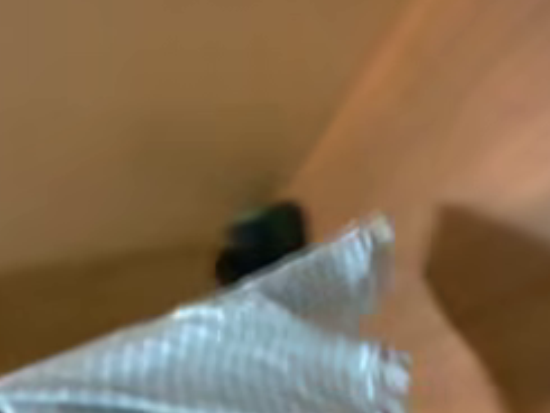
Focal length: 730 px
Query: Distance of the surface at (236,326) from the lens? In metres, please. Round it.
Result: Roughly 0.38 metres.
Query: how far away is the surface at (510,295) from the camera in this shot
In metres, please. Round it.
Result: Depth: 0.43 metres.
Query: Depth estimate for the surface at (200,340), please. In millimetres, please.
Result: I'd say 376 millimetres.
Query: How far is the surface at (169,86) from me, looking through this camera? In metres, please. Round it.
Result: It's 0.59 metres away.
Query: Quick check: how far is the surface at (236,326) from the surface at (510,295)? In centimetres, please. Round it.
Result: About 16 centimetres.
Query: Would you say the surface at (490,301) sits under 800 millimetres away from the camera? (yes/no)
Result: Yes.
